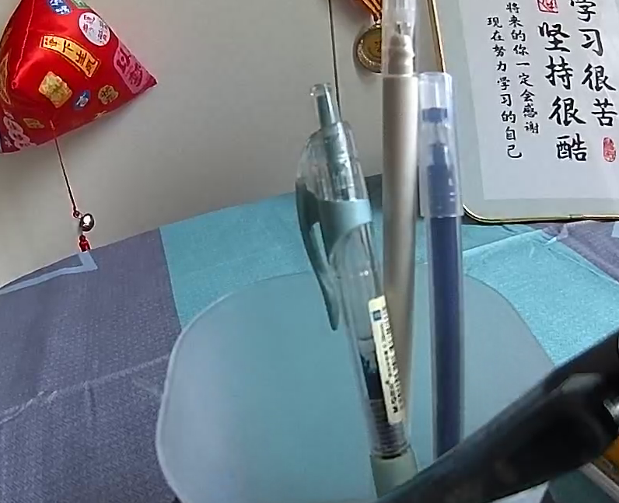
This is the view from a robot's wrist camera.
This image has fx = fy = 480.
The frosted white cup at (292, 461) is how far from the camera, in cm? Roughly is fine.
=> That's 13 centimetres.
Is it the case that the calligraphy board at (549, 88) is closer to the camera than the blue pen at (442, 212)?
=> No.
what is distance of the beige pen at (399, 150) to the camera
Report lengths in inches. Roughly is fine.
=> Looks like 4 inches.
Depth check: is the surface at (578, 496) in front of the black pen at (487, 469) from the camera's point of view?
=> No.
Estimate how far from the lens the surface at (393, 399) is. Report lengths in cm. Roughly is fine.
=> The depth is 10 centimetres.
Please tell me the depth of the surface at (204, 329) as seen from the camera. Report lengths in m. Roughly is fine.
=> About 0.10 metres.
